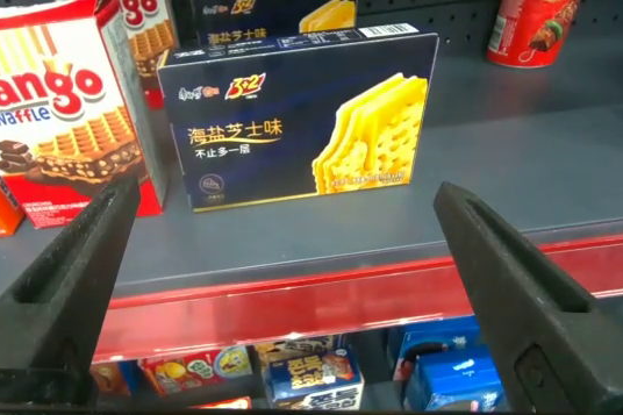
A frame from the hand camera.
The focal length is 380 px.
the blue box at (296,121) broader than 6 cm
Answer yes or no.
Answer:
Yes
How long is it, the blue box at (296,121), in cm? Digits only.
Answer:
14.9
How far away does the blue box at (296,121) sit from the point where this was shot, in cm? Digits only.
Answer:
22.2
